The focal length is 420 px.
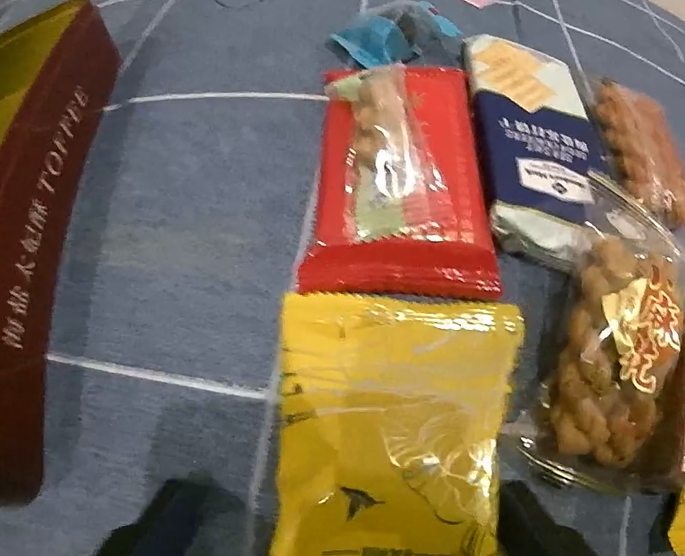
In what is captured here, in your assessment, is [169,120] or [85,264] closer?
[85,264]

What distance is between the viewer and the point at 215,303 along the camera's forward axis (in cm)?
13.2

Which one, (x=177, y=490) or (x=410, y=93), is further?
(x=410, y=93)

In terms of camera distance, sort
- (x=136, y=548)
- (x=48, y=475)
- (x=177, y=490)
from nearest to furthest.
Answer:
(x=136, y=548)
(x=177, y=490)
(x=48, y=475)

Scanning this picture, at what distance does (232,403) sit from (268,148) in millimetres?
97

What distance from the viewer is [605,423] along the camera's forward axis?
97 millimetres

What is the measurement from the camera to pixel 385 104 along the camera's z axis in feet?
0.42

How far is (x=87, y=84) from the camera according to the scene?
158 millimetres

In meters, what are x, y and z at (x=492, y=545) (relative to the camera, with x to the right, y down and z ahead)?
(0.038, 0.064, 0.083)

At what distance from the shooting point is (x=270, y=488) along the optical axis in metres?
0.11

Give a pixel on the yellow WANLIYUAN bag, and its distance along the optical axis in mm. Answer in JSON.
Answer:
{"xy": [393, 466], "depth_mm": 93}

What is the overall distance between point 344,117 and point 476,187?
54 millimetres

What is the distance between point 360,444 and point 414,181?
0.254ft

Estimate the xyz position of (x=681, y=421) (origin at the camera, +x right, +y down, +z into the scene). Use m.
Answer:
(0.100, 0.036, 0.088)

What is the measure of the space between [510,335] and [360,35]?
14.9cm

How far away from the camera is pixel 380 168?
0.13 metres

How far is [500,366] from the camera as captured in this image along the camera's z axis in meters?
0.11

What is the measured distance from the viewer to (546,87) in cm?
15.8
